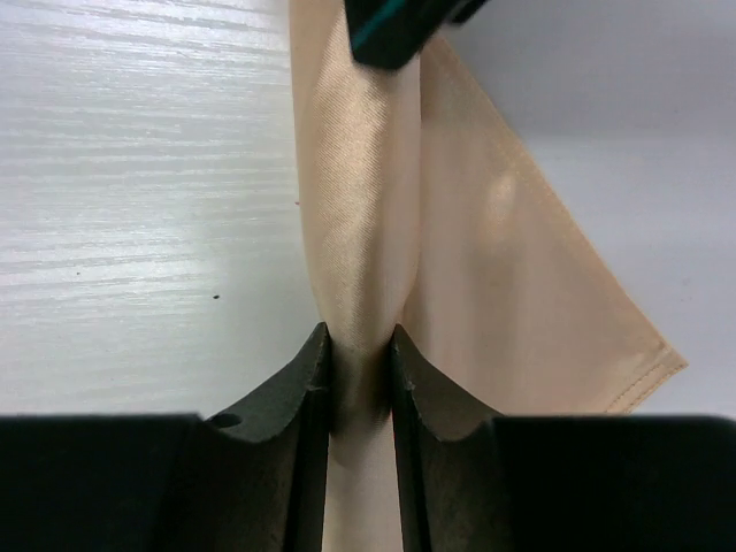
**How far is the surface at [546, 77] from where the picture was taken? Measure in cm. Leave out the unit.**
15.0

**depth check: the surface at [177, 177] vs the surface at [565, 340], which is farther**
surface at [565, 340]

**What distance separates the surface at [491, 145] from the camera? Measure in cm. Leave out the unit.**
15.1

